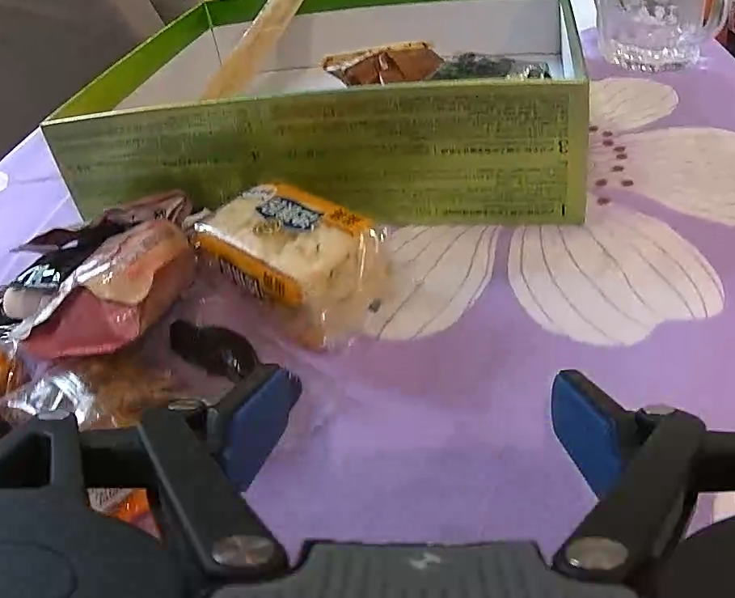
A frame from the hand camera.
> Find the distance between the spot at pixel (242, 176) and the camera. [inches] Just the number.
10.7
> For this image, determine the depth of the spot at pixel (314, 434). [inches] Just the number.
7.7
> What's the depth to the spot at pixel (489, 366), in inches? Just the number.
8.0
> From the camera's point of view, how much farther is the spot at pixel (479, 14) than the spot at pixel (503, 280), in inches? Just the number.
5.8
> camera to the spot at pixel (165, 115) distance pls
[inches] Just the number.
10.2
